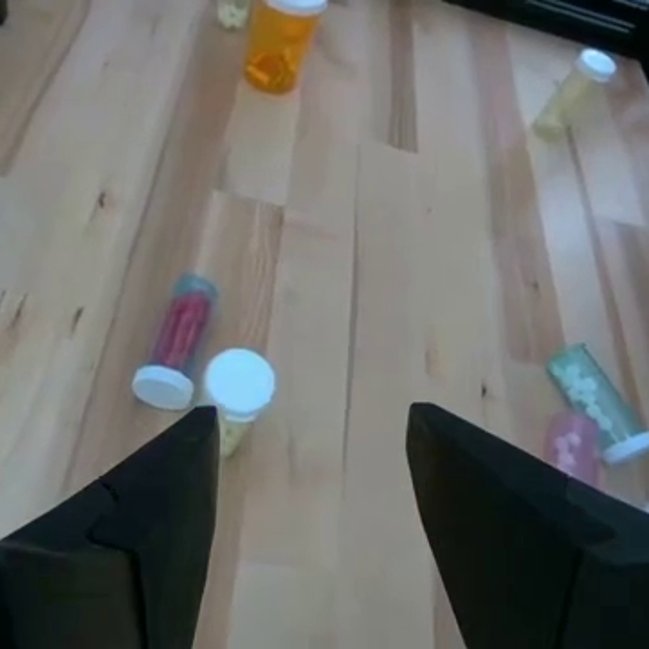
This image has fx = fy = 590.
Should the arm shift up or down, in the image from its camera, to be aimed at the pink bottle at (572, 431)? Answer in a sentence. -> Judging by the wrist camera, the tool tip reaches alignment with the pink bottle at (572, 431) by moving down.
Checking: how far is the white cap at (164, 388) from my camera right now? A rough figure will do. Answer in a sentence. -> The white cap at (164, 388) appears at a camera distance of 255 mm.
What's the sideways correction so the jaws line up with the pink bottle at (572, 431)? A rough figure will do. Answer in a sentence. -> The arm's lateral step to align the jaws with the pink bottle at (572, 431) is 151 mm to the right.
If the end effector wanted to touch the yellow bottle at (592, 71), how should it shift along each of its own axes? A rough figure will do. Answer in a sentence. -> My fingers reach the yellow bottle at (592, 71) once I move 218 mm to the right, 87 mm up and 340 mm forward.
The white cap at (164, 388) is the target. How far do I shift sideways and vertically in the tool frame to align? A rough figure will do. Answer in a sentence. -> The sideways and vertical offset from the gripper's axis to the white cap at (164, 388) is 52 mm to the left and 55 mm down.
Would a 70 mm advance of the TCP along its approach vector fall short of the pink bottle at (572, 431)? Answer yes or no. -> yes
